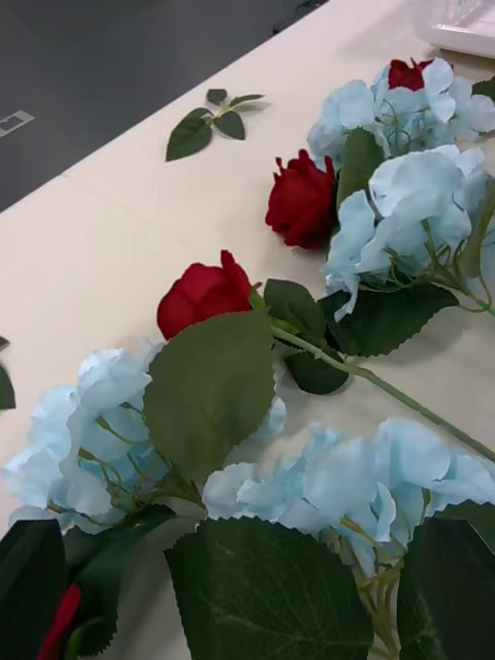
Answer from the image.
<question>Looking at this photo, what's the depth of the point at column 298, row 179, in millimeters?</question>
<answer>340 millimeters.</answer>
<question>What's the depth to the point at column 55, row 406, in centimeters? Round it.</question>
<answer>21 centimeters.</answer>
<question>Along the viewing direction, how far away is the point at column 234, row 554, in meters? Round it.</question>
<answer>0.18 meters.</answer>
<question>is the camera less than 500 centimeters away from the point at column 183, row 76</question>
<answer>Yes.</answer>
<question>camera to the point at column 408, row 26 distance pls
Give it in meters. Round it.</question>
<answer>0.62 meters.</answer>
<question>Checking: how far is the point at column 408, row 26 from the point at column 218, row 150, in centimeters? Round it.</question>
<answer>42 centimeters.</answer>
